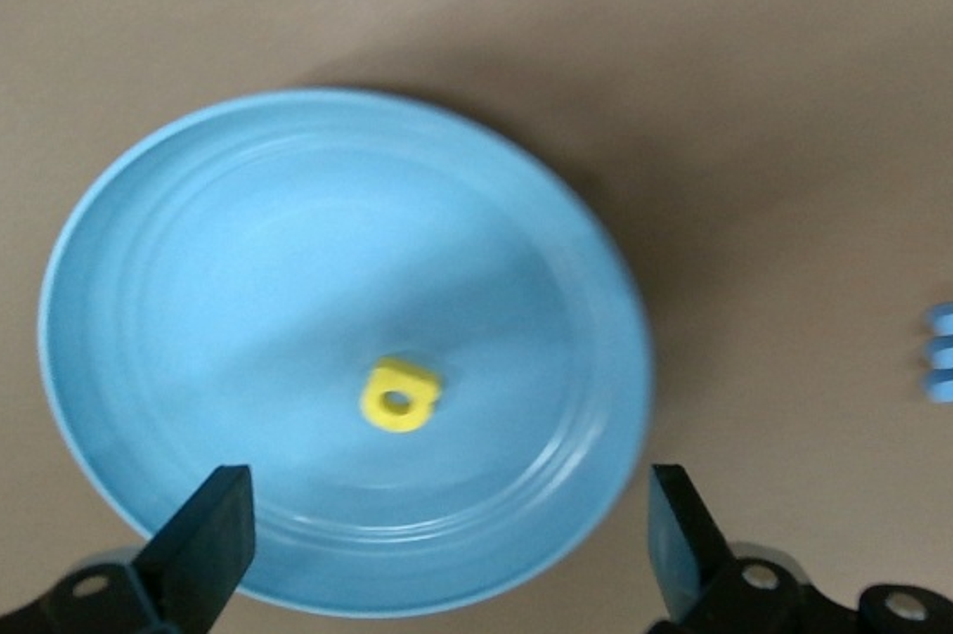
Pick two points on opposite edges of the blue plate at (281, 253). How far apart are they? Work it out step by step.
True span ~ 19.4 cm
Edges: (81, 199), (612, 503)
Span in pixels = sqrt((612 - 81)**2 + (503 - 199)**2) = 612 px
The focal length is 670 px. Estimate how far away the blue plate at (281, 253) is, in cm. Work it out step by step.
Depth = focal length * true span / span in pixels = 670 * 19.4 / 612 = 21.2 cm
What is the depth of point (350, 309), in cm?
23.1
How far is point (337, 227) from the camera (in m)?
0.221
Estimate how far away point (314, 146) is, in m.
0.209
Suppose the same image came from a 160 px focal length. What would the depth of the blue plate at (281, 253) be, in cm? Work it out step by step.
Depth = focal length * true span / span in pixels = 160 * 19.4 / 612 = 5.1 cm
